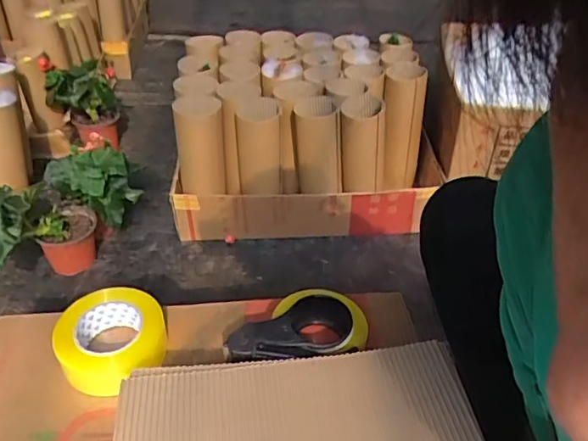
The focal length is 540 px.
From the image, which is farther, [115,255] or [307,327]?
[115,255]

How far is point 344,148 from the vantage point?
1138 mm

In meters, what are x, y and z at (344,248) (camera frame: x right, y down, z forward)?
(0.117, 0.064, 1.268)

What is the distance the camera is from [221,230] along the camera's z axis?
1.29 metres

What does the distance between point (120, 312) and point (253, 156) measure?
0.52 metres

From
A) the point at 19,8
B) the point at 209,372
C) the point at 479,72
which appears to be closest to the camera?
the point at 209,372

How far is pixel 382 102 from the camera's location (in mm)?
1112

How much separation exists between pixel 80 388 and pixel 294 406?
269 mm

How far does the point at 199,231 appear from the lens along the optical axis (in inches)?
51.25

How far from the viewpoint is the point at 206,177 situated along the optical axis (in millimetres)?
1349

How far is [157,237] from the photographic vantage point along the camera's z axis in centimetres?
132.3

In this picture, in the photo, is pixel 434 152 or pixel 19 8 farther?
pixel 19 8

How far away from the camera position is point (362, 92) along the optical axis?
1174 millimetres

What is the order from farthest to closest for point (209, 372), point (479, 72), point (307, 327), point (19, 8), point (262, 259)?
point (19, 8)
point (262, 259)
point (479, 72)
point (307, 327)
point (209, 372)

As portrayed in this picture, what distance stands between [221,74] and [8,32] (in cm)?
136.8

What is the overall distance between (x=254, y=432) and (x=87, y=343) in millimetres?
284

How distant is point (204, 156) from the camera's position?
1276 mm

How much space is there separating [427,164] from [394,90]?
0.20m

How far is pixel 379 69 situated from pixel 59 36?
125.4cm

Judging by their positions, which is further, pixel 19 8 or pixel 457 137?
pixel 19 8

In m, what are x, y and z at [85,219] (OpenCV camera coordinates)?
(-0.468, -0.003, 1.220)

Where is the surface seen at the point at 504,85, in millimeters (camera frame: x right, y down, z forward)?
(417, -268, 1078)

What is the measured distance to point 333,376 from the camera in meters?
0.58
